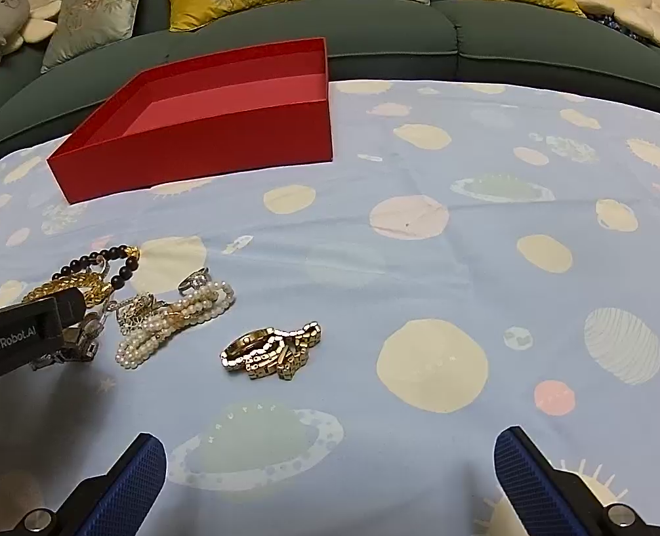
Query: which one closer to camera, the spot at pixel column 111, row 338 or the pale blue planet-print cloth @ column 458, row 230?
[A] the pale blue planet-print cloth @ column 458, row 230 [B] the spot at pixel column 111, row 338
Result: [B]
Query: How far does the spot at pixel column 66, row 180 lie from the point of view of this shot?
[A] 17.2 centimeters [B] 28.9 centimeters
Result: [B]
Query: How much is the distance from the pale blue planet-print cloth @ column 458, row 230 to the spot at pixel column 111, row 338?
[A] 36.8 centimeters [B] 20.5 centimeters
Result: [B]
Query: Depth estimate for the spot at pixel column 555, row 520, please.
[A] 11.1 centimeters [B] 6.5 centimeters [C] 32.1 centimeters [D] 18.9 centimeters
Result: [B]
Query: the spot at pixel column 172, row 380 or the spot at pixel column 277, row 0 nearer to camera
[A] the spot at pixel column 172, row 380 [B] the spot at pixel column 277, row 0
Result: [A]
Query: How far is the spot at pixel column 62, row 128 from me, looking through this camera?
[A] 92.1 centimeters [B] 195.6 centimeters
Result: [A]
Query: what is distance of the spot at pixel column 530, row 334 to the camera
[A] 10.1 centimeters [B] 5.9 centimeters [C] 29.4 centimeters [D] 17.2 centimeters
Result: [D]
